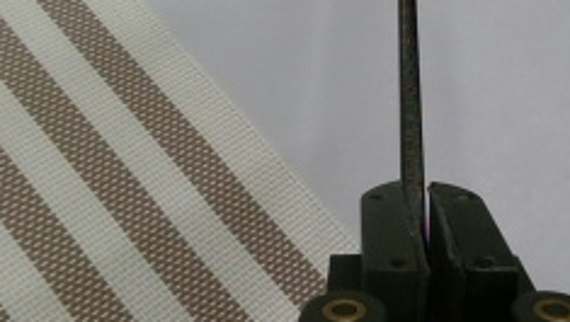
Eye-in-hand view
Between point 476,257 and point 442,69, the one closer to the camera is point 476,257.
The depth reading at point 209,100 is 0.174 m.
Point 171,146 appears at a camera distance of 0.166 m.
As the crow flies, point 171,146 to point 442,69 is 0.095 m.
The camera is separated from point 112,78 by 0.176 m.
